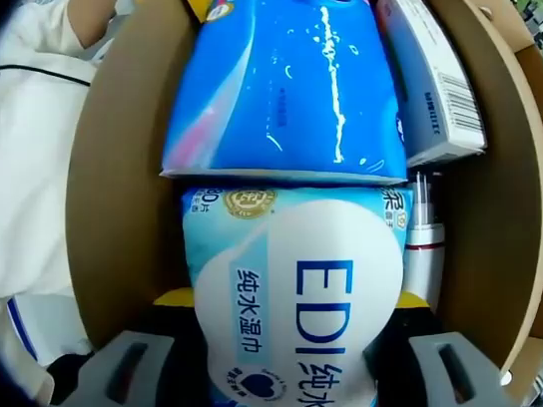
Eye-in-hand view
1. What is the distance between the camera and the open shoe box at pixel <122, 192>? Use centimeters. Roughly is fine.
6cm.
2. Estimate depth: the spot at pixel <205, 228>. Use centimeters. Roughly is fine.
8cm.
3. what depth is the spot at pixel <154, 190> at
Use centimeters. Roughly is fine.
8cm.
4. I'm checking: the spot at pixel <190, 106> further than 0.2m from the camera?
No.
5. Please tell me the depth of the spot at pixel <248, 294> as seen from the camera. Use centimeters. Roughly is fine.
7cm.
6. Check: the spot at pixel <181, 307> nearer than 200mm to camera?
Yes.
